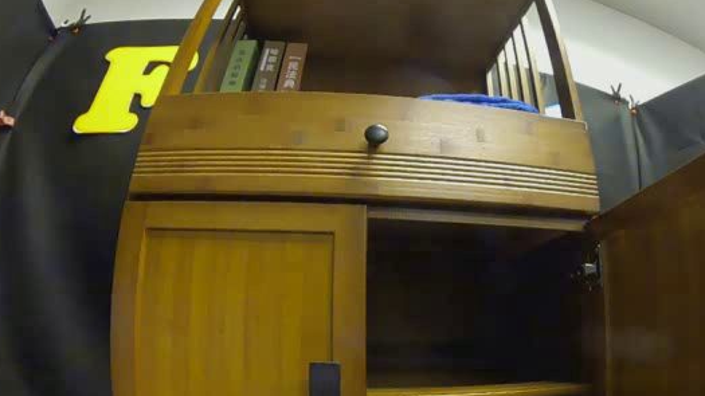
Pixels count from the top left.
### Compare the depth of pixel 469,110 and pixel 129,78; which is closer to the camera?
pixel 469,110

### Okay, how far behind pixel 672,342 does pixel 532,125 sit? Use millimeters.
216 millimetres

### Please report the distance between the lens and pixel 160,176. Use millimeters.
462 millimetres

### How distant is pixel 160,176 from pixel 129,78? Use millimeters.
748 millimetres

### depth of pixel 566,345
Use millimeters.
492 millimetres

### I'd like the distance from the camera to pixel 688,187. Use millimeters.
311 millimetres

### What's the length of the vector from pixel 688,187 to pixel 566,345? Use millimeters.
307 millimetres

